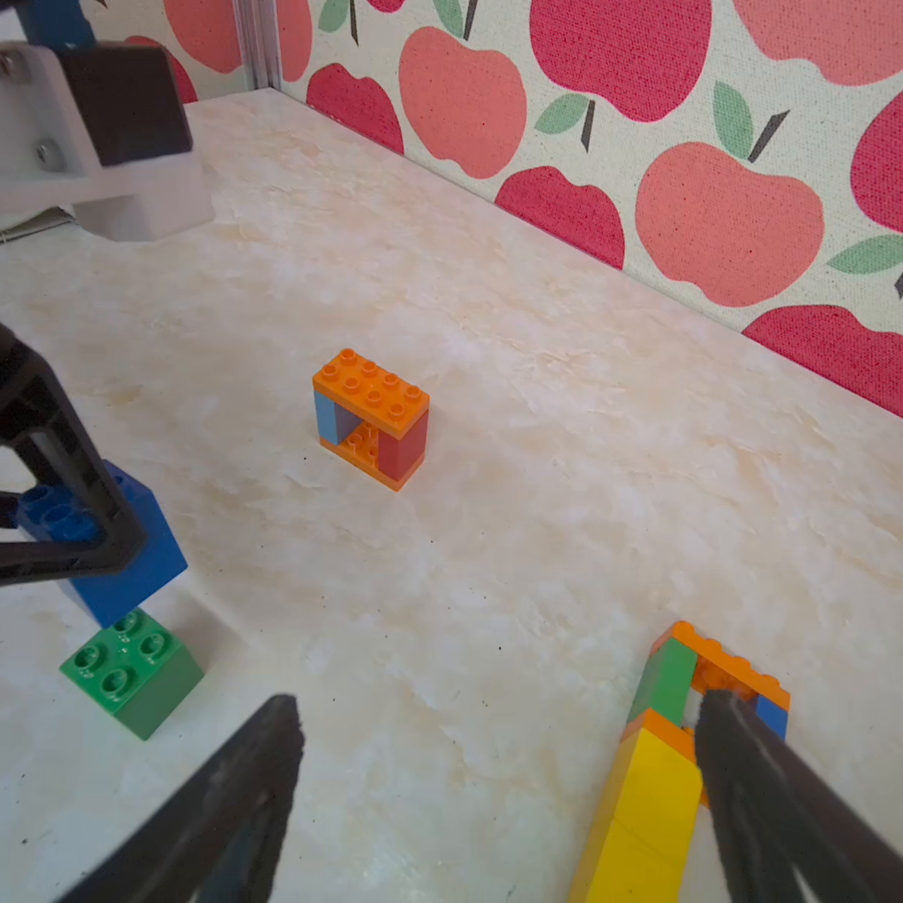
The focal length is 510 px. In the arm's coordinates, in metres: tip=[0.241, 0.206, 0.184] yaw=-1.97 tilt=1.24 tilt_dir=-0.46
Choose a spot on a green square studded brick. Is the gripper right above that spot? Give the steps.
Green square studded brick: at (132, 673)
Spot straight below the gripper: (424, 859)
Error right in the image ≈ -0.125 m
Error up in the image ≈ 0.046 m
Image right, in the arm's axes = (cos(yaw), sin(yaw)) = (cos(-1.97), sin(-1.97)) = (-0.389, -0.921)
Image up, in the arm's axes = (-sin(yaw), cos(yaw)) = (0.921, -0.389)
Move = error right × image right + error up × image up = -0.125 × (-0.389, -0.921) + 0.046 × (0.921, -0.389) = (0.091, 0.097) m
New position = tip + move = (0.241, 0.206) + (0.091, 0.097) = (0.332, 0.303) m
Distance to move = √(0.091² + 0.097²) = 0.133 m
Lined up (within 0.02 m)? 0.133 ≥ 0.02, so no
